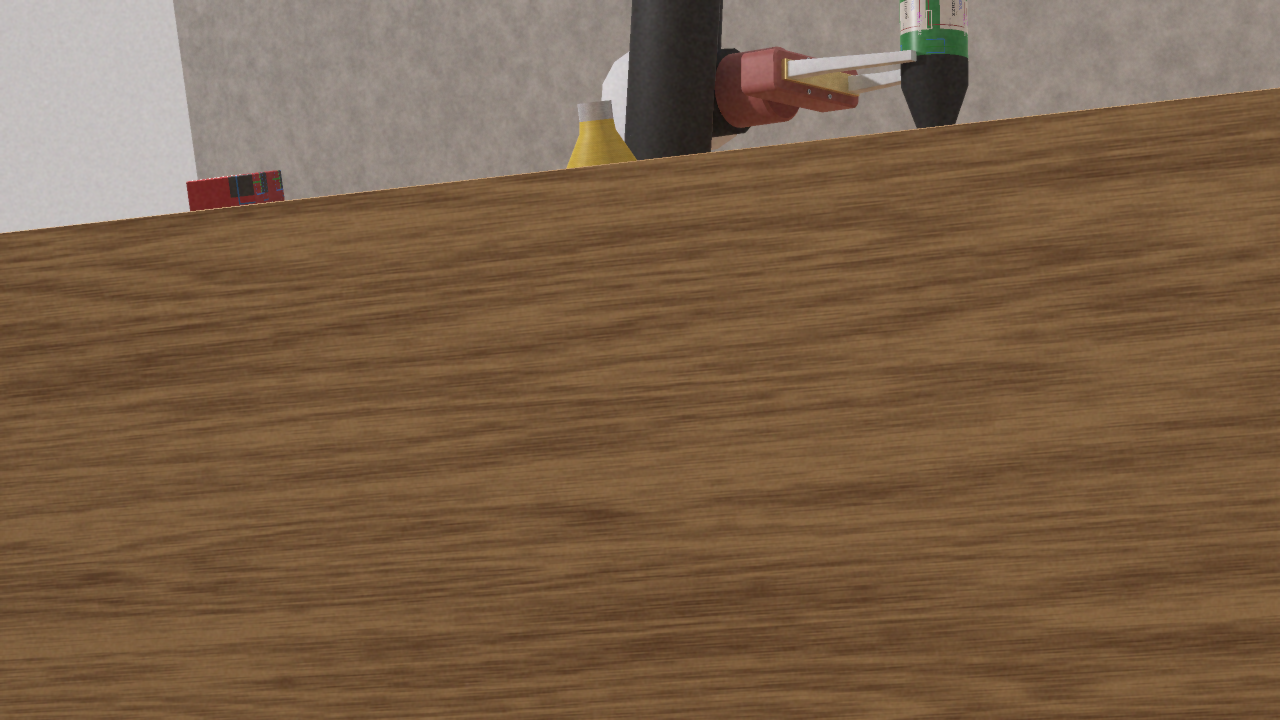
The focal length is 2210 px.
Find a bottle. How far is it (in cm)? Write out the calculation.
Pixel: (935, 59)
Endpoints: (901, 64), (967, 63)
Size in pixels = √((967 − 901)² + (64 − 63)²) = 66 px
Actual size ≈ 5.8 cm
Distance from the camera = focal length × actual size ÷ size in pixels = 2210 × 5.8 ÷ 66 = 194.2 cm
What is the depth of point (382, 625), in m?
1.359
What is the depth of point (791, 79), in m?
2.006
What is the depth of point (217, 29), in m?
7.008
